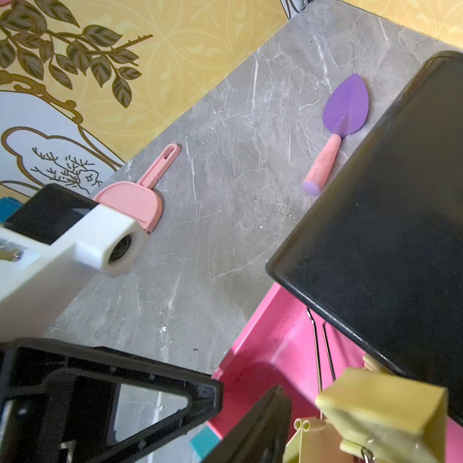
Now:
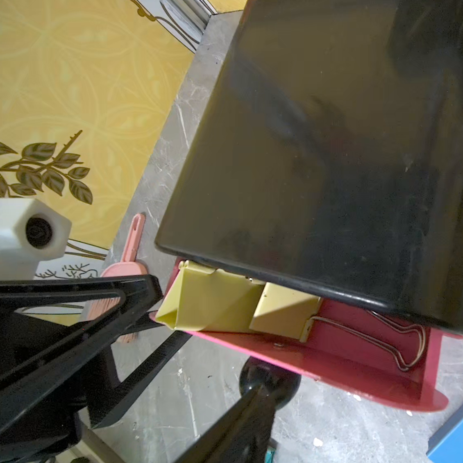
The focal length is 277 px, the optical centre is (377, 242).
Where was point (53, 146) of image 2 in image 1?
[117, 36]
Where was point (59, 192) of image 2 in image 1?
[100, 83]
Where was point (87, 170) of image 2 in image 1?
[138, 74]
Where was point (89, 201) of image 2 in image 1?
[126, 104]
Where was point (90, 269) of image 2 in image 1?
[93, 169]
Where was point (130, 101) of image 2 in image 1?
[210, 30]
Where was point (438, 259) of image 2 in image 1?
out of view
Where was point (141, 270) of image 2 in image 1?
[157, 202]
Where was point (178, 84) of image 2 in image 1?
[260, 36]
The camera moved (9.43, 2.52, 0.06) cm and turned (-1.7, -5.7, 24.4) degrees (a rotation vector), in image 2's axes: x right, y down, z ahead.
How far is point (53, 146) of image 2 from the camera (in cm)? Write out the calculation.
In image 1: (117, 36)
Lens distortion: small, but non-square pixels can throw off triangulation
Depth ≈ 45.6 cm
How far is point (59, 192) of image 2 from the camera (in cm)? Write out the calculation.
In image 1: (100, 83)
Lens distortion: small, but non-square pixels can throw off triangulation
Depth ≈ 47.0 cm
